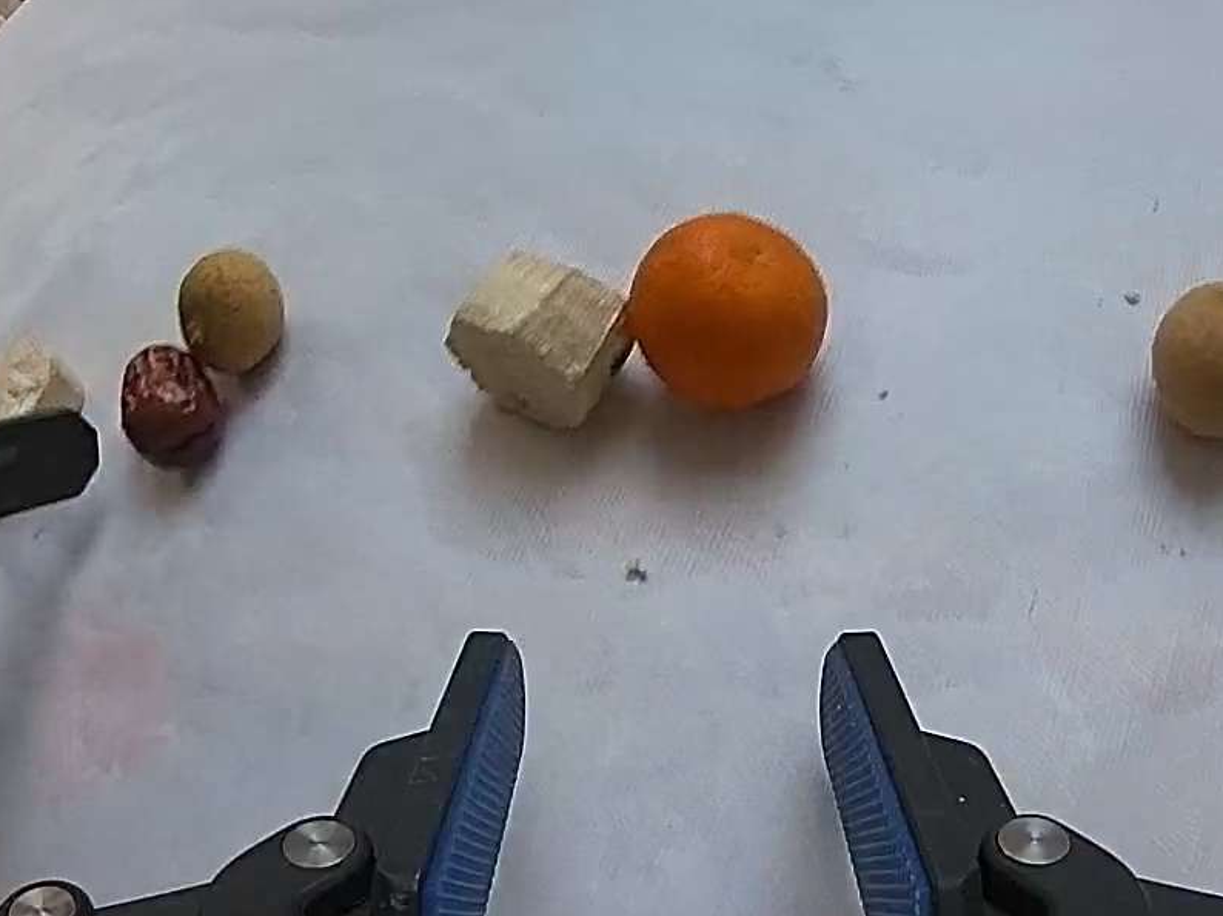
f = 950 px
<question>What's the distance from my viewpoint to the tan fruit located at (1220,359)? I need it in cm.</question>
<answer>Depth: 12.7 cm.</answer>
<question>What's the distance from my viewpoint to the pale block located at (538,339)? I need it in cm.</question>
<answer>Depth: 14.9 cm.</answer>
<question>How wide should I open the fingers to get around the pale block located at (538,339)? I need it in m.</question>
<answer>It's about 0.028 m across.</answer>
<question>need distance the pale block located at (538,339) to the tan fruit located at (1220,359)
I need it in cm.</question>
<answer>Estimated: 10.7 cm.</answer>
